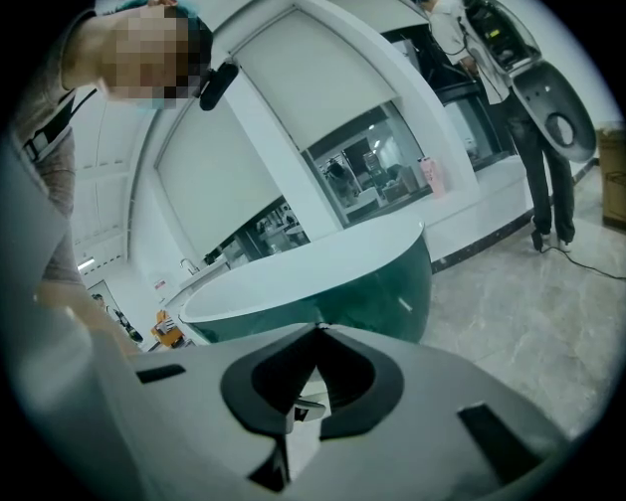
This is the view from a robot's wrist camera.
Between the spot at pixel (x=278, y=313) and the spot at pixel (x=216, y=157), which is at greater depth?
The spot at pixel (x=216, y=157)

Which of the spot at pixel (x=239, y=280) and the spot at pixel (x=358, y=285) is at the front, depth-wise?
The spot at pixel (x=358, y=285)

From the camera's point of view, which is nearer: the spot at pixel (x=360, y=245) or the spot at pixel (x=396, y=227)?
The spot at pixel (x=396, y=227)

